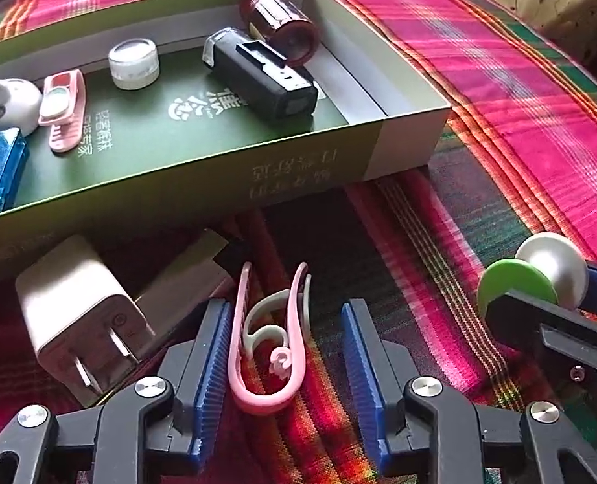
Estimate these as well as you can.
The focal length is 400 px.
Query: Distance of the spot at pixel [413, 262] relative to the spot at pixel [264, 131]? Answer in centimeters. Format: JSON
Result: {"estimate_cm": 8.9}
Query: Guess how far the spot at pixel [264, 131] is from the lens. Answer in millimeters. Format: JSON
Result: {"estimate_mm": 179}
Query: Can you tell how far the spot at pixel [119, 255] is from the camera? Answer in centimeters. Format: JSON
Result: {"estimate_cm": 13.8}
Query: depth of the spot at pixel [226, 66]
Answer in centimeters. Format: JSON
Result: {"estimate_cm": 18.5}
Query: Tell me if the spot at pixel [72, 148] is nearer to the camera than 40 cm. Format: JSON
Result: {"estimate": true}
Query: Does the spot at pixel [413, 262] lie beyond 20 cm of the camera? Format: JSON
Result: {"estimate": false}
